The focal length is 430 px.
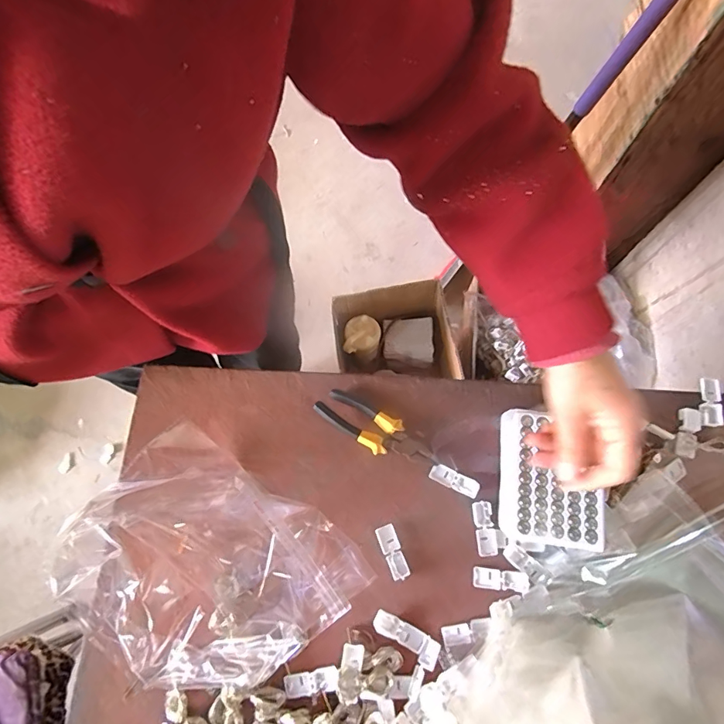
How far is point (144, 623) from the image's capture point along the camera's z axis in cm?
41.6

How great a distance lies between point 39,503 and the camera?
1.205m

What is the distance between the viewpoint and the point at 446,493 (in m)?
0.495

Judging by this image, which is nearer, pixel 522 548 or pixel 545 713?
pixel 545 713

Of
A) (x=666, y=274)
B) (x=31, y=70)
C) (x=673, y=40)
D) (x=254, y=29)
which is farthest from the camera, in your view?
(x=666, y=274)

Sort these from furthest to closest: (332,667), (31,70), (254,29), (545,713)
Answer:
(332,667), (545,713), (254,29), (31,70)

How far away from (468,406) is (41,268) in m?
0.427

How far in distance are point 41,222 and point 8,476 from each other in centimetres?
140.7

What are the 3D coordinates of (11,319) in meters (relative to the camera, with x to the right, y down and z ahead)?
(-0.316, -0.039, 0.390)

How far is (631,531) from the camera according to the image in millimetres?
468

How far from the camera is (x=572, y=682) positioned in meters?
0.412

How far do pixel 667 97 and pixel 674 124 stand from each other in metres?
0.061

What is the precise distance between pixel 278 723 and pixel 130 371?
0.517 m

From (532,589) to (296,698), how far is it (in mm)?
265

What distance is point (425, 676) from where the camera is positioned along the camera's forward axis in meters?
0.429

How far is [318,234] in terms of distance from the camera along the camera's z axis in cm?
144.5

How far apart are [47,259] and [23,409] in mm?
1373

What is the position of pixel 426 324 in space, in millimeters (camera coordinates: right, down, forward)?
(167, -97, 1120)

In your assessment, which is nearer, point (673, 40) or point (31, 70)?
point (31, 70)

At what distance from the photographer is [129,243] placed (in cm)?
24.2

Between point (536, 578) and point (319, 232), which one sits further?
point (319, 232)

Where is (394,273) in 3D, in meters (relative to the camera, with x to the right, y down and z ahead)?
(0.106, -0.284, 1.393)

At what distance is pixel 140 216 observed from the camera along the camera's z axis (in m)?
0.230
